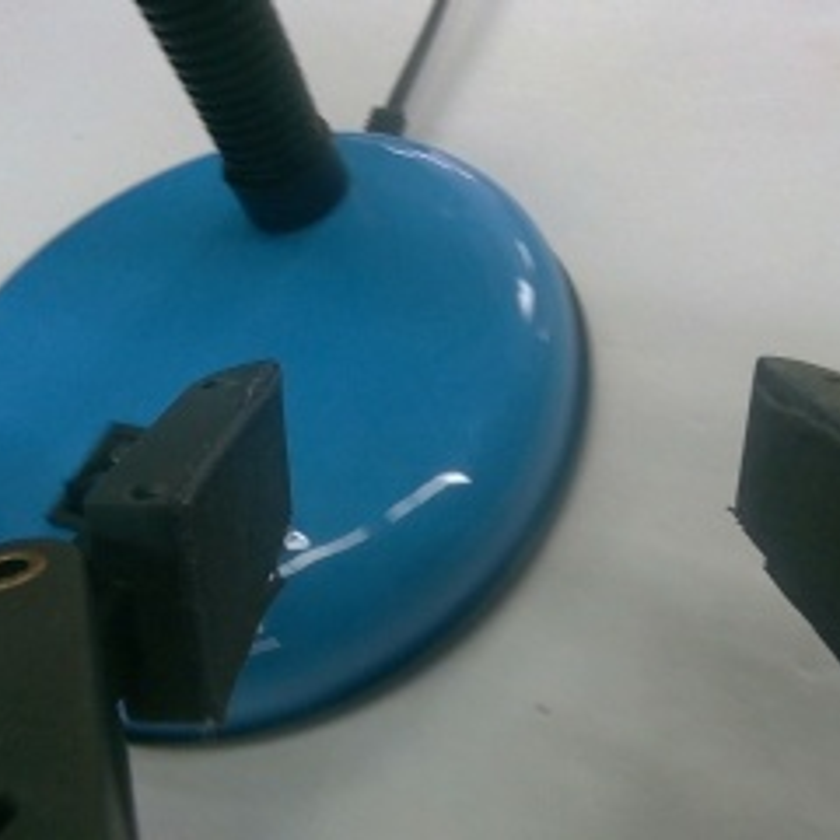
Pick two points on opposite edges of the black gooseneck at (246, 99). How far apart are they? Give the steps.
True size ≈ 2.1 cm
Endpoints: (204, 122), (300, 72)
Size in the image = √((300 − 204)² + (122 − 72)²) = 108 px
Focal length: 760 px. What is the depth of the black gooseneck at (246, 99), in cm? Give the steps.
Distance from the camera = focal length × true size / size in the image = 760 × 2.1 / 108 = 14.8 cm
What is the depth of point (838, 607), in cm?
8.1
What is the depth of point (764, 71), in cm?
20.0
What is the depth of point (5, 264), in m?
0.22
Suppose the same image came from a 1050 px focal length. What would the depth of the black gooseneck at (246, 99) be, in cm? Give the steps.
Distance from the camera = focal length × true size / size in the image = 1050 × 2.1 / 108 = 20.4 cm
